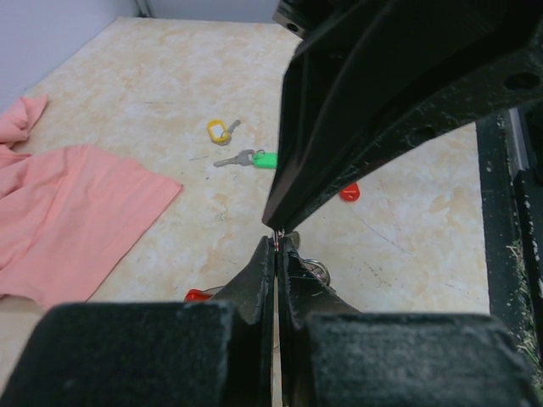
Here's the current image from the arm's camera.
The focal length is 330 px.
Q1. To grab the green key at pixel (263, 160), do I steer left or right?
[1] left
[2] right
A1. [1]

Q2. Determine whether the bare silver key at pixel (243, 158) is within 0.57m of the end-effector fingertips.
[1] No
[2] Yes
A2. [2]

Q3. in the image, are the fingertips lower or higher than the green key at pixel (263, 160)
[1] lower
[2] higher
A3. [1]

